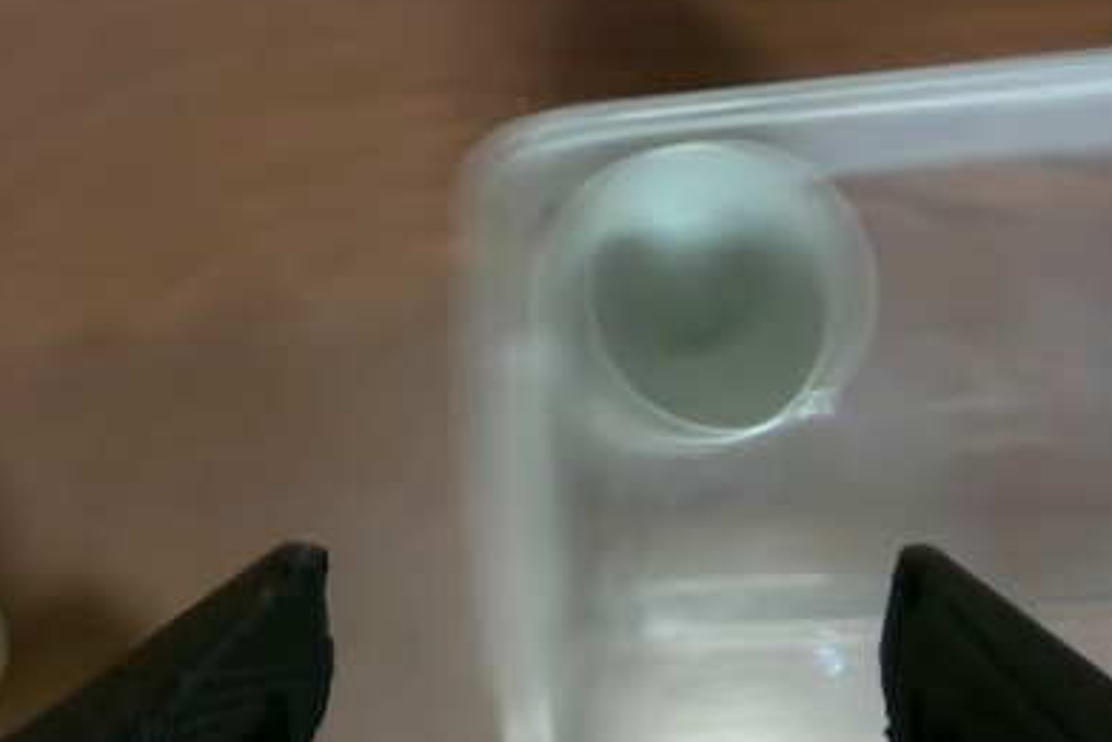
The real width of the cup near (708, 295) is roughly 11.2 cm.
